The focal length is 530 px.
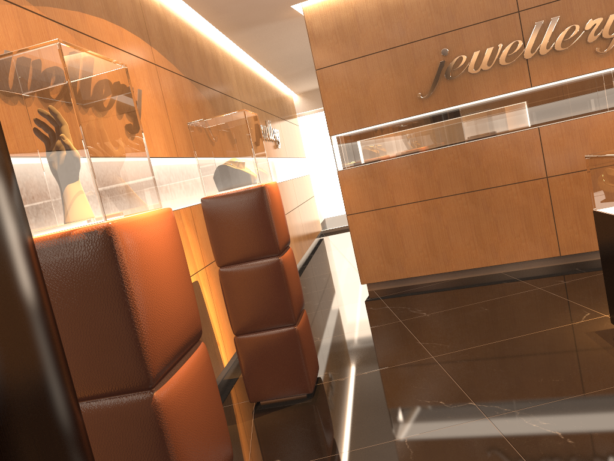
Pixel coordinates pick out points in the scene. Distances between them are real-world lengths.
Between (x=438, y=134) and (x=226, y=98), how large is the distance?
96.8 inches

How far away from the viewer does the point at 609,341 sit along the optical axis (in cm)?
351

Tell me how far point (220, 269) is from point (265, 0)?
3.21 meters

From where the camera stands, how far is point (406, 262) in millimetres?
6005

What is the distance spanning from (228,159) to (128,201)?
76.5 inches

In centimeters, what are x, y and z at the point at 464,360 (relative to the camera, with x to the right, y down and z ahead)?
(110, 91, 371)

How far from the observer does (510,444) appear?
8.57 ft

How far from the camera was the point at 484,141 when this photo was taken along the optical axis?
5.54 m

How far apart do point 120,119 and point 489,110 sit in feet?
15.2

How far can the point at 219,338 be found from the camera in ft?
14.4

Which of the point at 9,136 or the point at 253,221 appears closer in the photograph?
the point at 9,136

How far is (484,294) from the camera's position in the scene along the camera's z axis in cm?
513

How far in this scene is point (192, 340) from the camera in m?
1.80

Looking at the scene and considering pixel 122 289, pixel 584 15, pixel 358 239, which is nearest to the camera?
pixel 122 289

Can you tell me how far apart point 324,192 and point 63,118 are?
11.2 metres

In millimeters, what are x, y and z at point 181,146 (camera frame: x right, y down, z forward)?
(-1041, -701, 4428)

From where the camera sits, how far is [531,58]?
528cm

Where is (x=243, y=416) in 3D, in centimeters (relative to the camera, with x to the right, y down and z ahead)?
(-43, 126, 360)

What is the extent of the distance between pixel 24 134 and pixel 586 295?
14.5 ft

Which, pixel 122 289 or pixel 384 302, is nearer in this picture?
pixel 122 289

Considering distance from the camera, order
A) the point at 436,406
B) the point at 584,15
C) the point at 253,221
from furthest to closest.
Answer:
the point at 584,15 > the point at 253,221 > the point at 436,406

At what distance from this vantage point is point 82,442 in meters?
0.37
